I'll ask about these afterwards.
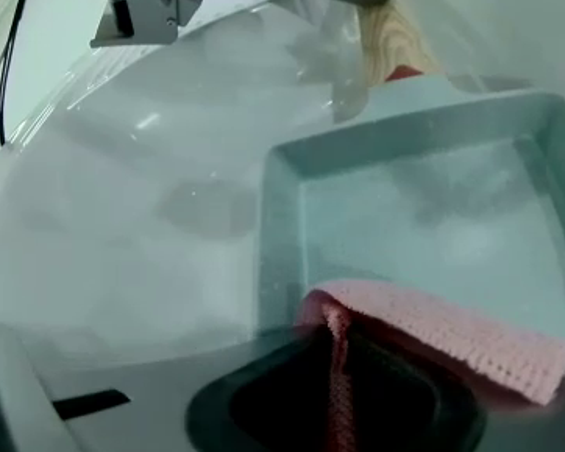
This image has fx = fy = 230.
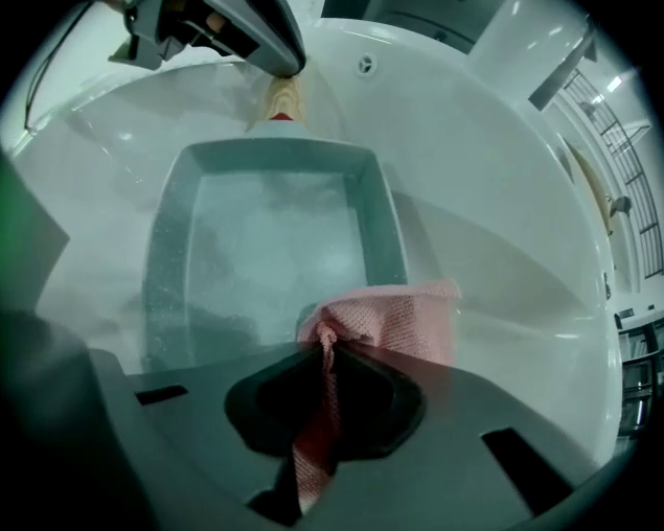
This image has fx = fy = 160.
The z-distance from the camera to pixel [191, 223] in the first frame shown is 7.6 in.
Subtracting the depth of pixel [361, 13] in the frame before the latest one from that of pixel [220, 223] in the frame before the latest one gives 3.0 in.
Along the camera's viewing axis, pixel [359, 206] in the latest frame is 5.5 in out.
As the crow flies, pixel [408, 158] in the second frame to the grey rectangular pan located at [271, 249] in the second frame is 5.4 in.
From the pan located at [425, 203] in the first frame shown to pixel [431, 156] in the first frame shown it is 1.1 in.
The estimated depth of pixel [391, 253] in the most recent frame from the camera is 4.3 in.
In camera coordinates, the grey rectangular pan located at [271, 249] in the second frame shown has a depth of 4.5 in.
